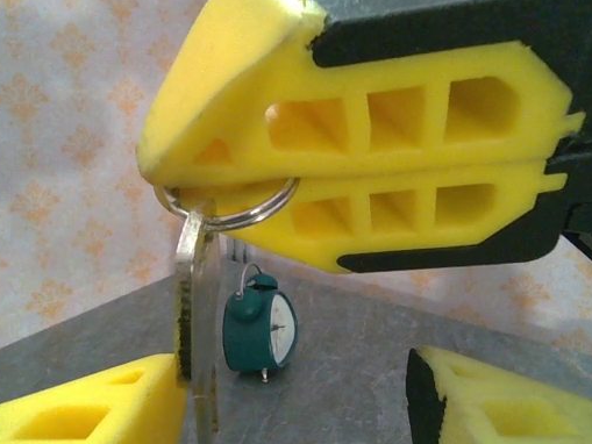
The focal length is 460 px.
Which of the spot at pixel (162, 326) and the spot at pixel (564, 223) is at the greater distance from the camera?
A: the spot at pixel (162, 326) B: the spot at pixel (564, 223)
A
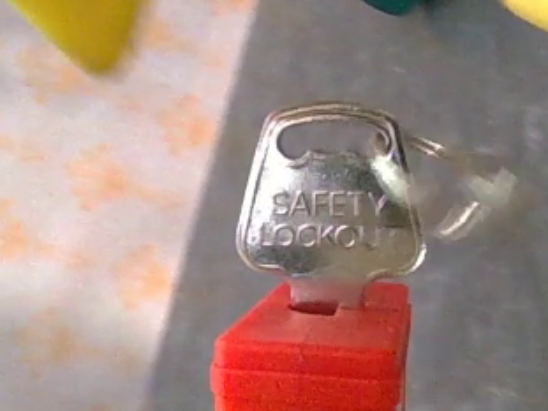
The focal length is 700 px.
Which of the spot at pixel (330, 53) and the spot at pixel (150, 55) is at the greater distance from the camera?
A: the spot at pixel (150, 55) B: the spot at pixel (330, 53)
A
